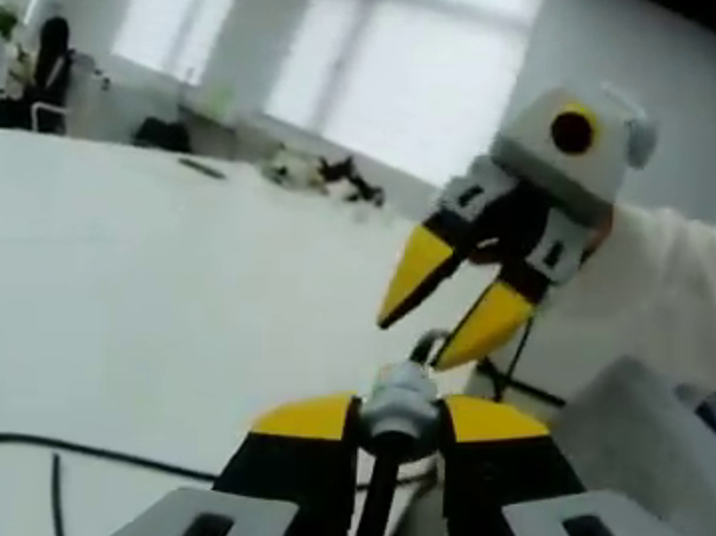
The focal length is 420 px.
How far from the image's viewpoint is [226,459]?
13.10 inches

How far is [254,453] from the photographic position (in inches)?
3.22

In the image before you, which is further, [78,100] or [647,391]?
[78,100]

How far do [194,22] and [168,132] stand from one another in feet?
6.723

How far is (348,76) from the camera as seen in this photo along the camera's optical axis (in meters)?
2.480

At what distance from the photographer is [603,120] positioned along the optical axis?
185mm

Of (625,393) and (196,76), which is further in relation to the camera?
(196,76)

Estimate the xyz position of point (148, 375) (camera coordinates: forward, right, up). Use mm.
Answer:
(383, -212, -114)

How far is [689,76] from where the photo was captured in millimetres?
1728

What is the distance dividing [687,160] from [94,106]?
3.740 m

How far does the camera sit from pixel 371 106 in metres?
2.459

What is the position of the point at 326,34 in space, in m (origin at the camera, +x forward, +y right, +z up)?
(2.487, -0.238, 1.528)

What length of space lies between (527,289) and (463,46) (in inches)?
97.82

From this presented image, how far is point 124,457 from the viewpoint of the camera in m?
0.279

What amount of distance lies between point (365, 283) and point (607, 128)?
75.3 centimetres

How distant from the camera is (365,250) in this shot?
1209mm

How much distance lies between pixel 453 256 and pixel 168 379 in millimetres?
339

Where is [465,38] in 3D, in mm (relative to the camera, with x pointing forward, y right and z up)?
(2200, 634, 1363)

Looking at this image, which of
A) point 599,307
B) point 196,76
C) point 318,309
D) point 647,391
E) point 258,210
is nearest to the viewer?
point 647,391

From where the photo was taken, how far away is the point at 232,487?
0.069 m

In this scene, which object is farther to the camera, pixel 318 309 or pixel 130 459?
pixel 318 309

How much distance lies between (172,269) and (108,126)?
1683 mm

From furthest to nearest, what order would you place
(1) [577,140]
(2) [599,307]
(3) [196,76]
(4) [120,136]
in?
(3) [196,76], (4) [120,136], (2) [599,307], (1) [577,140]
